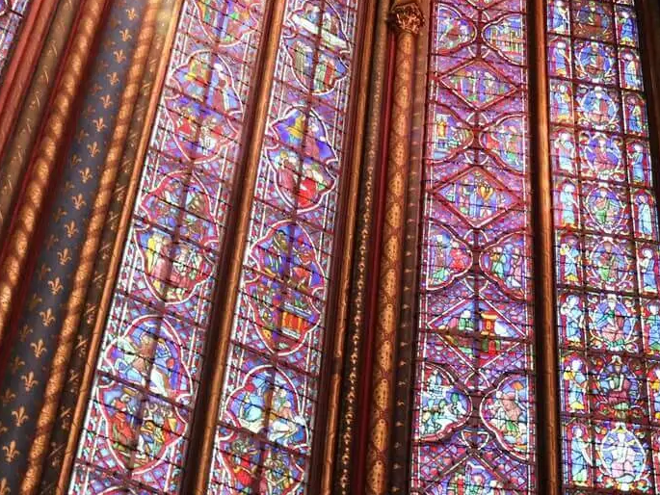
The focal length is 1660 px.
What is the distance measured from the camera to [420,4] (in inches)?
514

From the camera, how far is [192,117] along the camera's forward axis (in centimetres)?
1144

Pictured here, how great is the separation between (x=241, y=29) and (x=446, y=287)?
8.09ft

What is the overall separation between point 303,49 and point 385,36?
2.48 ft

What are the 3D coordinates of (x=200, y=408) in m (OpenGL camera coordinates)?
(-0.77, -0.96, -10.09)

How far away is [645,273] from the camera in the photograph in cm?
1193

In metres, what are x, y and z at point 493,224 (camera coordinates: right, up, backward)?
(1.20, 0.16, -12.06)

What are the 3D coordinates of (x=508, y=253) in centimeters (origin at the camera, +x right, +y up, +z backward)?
(129, -5, -1192)

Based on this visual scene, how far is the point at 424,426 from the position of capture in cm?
1079

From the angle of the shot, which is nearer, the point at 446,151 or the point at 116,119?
the point at 116,119

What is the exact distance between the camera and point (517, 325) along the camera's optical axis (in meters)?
11.5

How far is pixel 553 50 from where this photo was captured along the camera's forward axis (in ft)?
43.9

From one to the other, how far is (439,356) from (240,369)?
1.46 metres

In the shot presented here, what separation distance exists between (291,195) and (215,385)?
190cm

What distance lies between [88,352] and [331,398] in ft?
6.15

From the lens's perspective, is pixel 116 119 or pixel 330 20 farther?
pixel 330 20

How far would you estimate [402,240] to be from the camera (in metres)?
11.5

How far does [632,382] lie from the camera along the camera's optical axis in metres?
11.3

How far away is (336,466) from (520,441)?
1336 millimetres

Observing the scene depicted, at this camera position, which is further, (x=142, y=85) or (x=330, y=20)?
(x=330, y=20)

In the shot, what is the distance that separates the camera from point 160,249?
10656 mm
